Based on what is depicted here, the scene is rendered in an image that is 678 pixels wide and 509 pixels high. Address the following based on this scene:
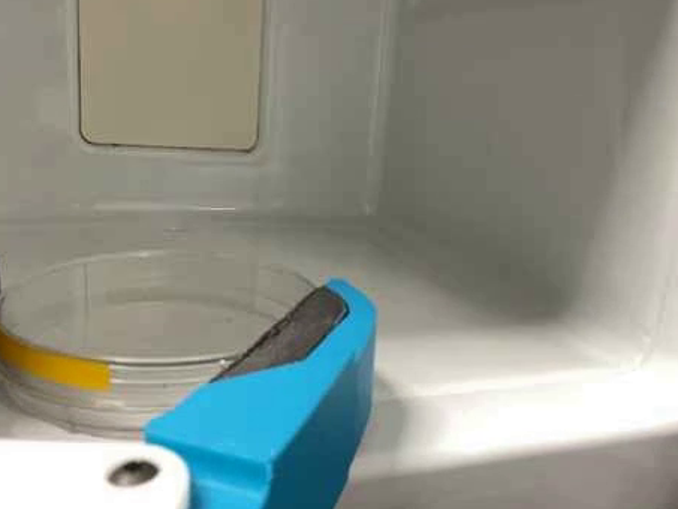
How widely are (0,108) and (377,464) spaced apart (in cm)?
24.2

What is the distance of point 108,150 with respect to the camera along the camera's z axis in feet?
1.046

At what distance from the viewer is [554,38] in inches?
9.45

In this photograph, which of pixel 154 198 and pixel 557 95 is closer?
pixel 557 95

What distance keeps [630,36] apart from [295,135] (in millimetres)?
175

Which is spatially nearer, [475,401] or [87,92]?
[475,401]

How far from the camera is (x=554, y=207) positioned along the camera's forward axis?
24.2cm

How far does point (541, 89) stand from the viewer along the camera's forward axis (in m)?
0.248

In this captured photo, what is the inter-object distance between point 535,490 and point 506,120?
15.0cm

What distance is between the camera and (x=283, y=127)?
340mm

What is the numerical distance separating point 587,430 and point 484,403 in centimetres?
2.6

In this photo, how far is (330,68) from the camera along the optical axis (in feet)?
1.107

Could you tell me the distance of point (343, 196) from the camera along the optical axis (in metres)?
0.359

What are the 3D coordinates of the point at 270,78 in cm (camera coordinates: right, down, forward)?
(-3.4, -8.6, 33.0)

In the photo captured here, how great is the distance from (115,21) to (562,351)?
234 millimetres

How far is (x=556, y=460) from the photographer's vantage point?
0.550 ft

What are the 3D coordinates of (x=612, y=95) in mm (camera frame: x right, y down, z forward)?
(88, -51, 216)

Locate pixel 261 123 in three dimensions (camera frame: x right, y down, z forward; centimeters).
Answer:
(-3.9, -6.5, 33.6)

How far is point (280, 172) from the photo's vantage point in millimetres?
346

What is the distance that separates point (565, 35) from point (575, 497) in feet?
0.502

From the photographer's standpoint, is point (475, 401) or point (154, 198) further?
point (154, 198)
